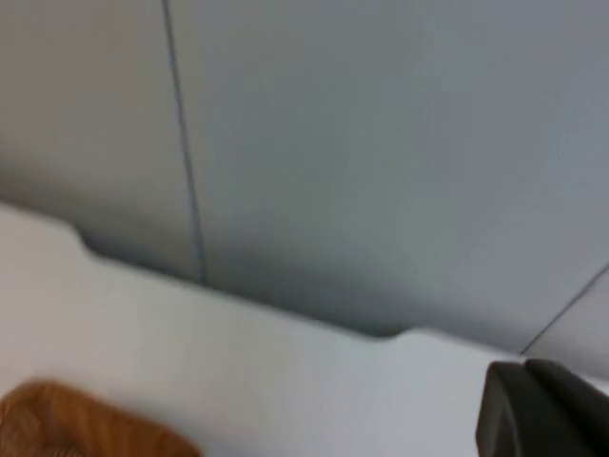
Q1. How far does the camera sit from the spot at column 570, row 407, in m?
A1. The distance between the lens and the spot at column 570, row 407 is 0.099 m.

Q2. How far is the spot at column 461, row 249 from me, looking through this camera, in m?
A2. The range from the camera to the spot at column 461, row 249 is 0.572 m.

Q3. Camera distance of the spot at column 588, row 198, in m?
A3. The distance from the camera to the spot at column 588, row 198 is 0.467 m.

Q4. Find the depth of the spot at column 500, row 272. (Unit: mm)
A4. The spot at column 500, row 272 is at a depth of 583 mm.

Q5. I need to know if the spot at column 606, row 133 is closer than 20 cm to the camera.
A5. no

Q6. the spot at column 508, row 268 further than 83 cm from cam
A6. no

